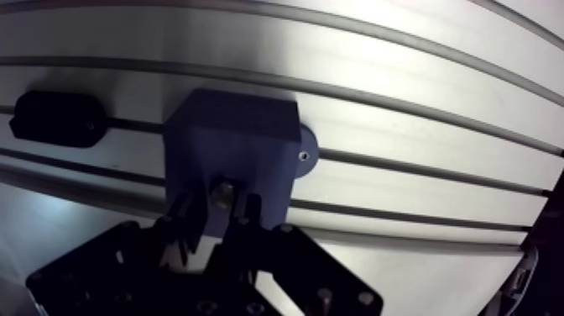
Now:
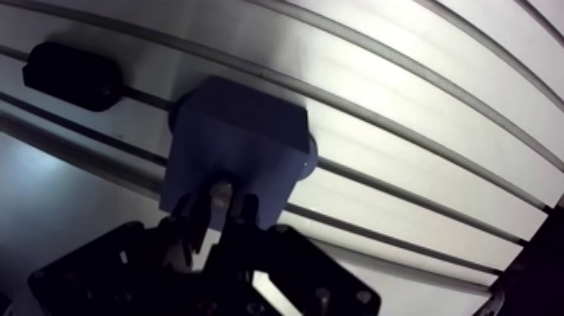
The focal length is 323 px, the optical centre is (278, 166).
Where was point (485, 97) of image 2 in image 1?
[472, 50]
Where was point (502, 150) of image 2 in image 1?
[503, 102]
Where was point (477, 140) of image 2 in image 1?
[474, 97]
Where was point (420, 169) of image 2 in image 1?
[420, 138]
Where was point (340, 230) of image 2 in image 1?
[352, 216]
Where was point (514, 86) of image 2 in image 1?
[500, 33]
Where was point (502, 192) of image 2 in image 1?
[513, 146]
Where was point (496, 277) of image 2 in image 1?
[526, 234]
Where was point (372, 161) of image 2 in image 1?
[368, 141]
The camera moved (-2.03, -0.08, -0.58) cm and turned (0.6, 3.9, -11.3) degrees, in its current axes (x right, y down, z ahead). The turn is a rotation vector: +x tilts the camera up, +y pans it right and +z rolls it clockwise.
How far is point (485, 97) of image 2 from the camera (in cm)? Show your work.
Same point in image 1: (472, 50)
Lens distortion: too large to triangulate
Estimated depth ≈ 22.2 cm
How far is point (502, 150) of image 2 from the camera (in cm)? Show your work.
Same point in image 1: (503, 102)
Lens distortion: too large to triangulate
Estimated depth ≈ 24.2 cm
